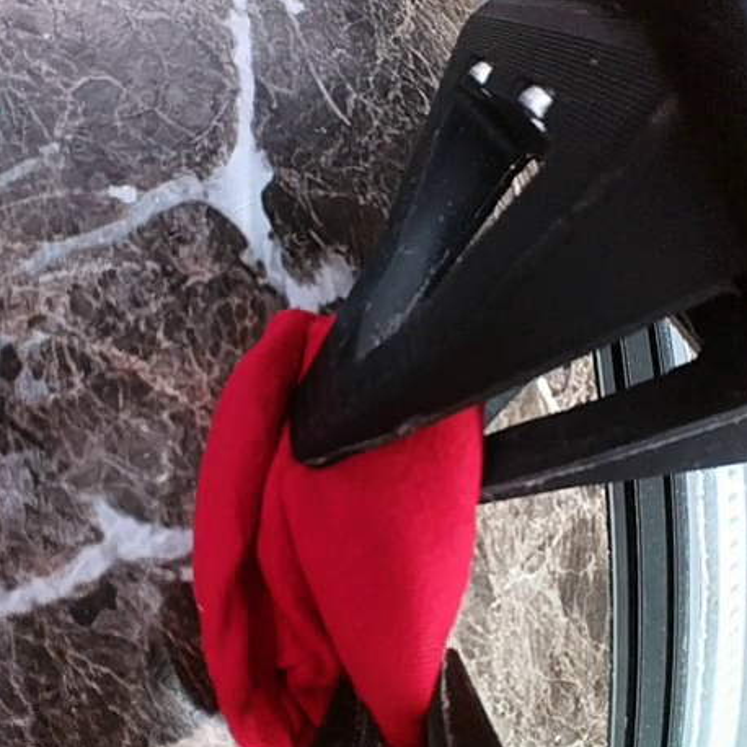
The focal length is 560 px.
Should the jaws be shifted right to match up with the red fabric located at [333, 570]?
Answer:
No.
